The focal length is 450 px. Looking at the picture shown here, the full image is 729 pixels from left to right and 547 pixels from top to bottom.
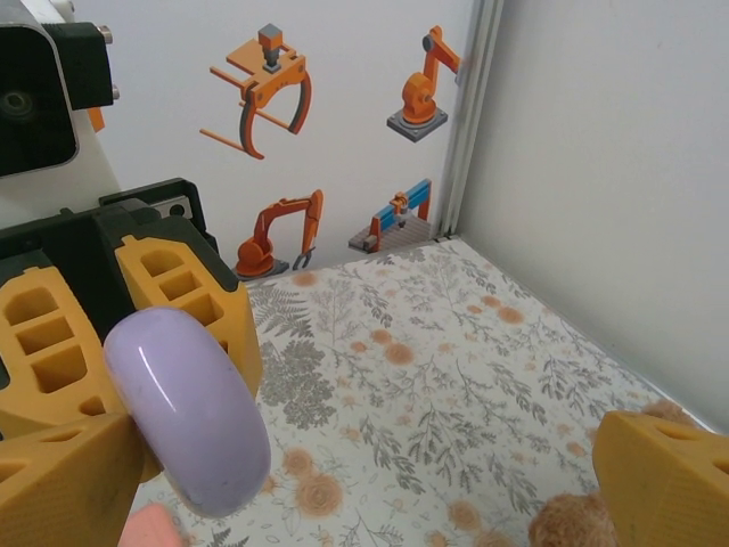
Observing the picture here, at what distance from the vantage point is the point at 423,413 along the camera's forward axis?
0.53m

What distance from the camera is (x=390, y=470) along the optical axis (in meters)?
0.47

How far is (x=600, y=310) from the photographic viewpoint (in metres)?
0.70

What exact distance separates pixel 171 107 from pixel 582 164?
59.8cm

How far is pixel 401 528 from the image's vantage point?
0.42 metres

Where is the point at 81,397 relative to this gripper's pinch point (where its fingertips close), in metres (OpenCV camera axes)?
(-0.066, -0.005, 0.009)

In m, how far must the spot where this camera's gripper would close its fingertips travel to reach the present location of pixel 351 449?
0.42

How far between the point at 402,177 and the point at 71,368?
776 millimetres

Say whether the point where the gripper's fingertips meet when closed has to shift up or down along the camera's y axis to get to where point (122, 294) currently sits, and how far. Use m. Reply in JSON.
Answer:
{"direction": "up", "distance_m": 0.026}

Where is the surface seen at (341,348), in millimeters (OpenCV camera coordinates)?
(-33, 103, 612)

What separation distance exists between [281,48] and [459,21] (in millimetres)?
301

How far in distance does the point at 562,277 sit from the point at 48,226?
749mm

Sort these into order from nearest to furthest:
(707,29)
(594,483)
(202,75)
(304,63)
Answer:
(594,483) < (707,29) < (202,75) < (304,63)

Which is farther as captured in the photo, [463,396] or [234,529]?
[463,396]

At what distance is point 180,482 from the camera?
88 millimetres

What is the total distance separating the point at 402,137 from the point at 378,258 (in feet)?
0.72

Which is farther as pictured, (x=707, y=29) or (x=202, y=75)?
(x=202, y=75)

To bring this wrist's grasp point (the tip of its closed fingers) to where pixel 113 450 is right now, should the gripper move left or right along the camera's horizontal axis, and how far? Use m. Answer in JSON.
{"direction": "left", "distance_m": 0.049}

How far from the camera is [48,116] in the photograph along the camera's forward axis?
124 mm

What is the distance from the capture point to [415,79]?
0.74 metres

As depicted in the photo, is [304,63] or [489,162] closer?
[304,63]

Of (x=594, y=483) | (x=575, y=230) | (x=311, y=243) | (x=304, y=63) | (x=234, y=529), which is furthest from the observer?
(x=311, y=243)

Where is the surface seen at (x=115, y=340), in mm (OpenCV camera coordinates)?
(-55, 15, 98)

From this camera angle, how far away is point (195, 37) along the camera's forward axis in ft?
1.86

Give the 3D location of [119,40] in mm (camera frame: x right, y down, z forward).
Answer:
(-296, -279, 534)

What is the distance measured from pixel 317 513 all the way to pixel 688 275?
0.53 meters

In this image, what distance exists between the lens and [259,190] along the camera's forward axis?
72.5 centimetres
